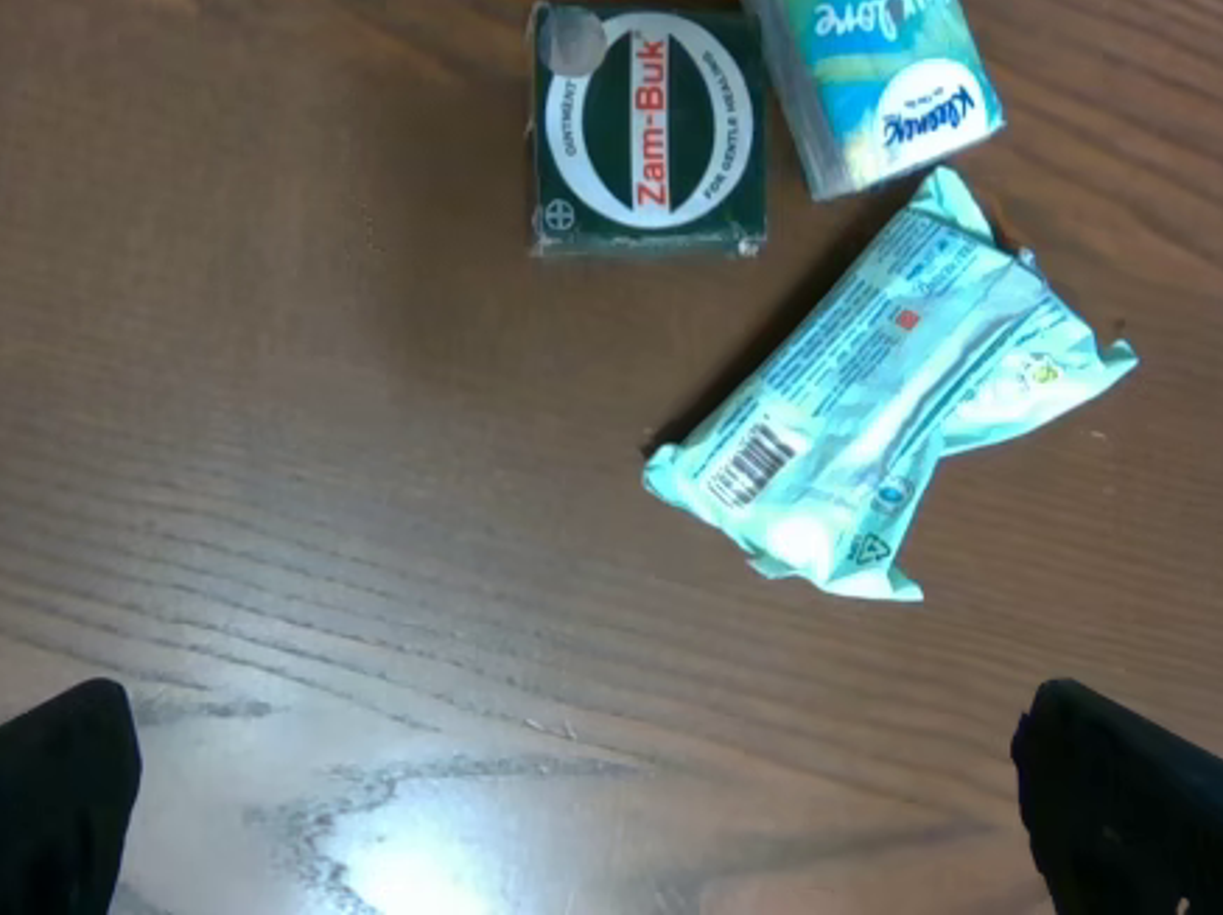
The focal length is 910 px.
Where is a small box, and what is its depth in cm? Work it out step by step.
Position in the image: (650, 74)
Edge pixels: (647, 9), (647, 256)
Apparent size = 256 - 9 = 247 px
Real size: about 6.4 cm
Depth = focal length * real size / apparent size = 910 * 6.4 / 247 = 23.6 cm
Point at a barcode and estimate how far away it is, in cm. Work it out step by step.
Position in the image: (768, 454)
Edge pixels: (724, 501), (778, 436)
Apparent size = sqrt((778 - 724)^2 + (501 - 436)^2) = 85 px
Real size: about 2.3 cm
Depth = focal length * real size / apparent size = 910 * 2.3 / 85 = 24.6 cm
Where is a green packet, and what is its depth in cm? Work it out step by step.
Position in the image: (941, 353)
Edge pixels: (753, 561), (1037, 271)
Apparent size = sqrt((1037 - 753)^2 + (561 - 271)^2) = 406 px
Real size: about 10.8 cm
Depth = focal length * real size / apparent size = 910 * 10.8 / 406 = 24.2 cm
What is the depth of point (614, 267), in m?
0.263
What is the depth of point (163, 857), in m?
0.250
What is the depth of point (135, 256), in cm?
24.5
